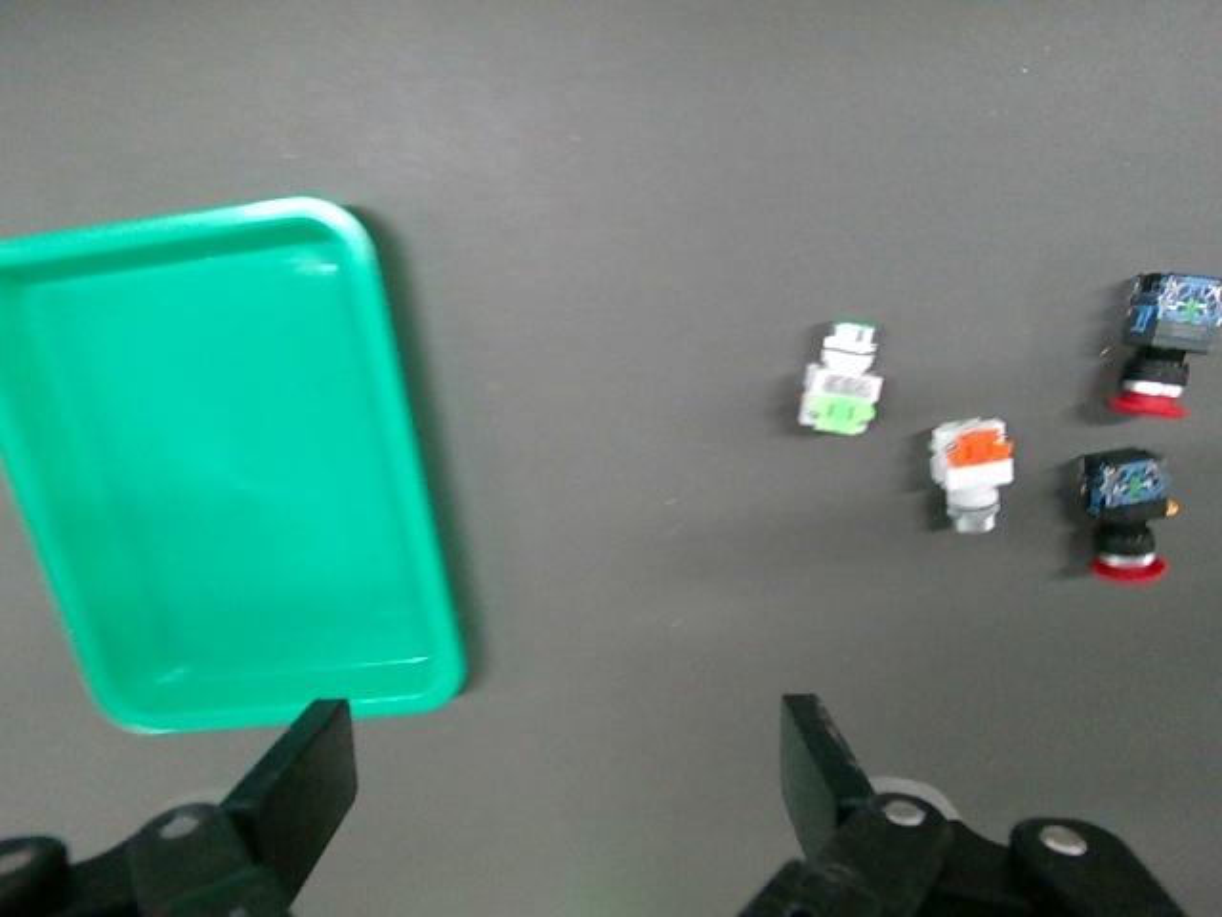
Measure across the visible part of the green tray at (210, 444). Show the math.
True span: about 33.1 cm
Opposite edges: (159, 218), (268, 722)
Apparent span = sqrt((268 - 159)^2 + (722 - 218)^2) = 516 px
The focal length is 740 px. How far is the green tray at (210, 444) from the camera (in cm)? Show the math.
Depth = focal length * true span / apparent span = 740 * 33.1 / 516 = 47.5 cm
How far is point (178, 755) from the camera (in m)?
0.556
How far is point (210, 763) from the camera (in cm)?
55.6
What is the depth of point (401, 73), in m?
0.409
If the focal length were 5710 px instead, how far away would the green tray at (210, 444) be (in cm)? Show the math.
Depth = focal length * true span / apparent span = 5710 * 33.1 / 516 = 366.3 cm
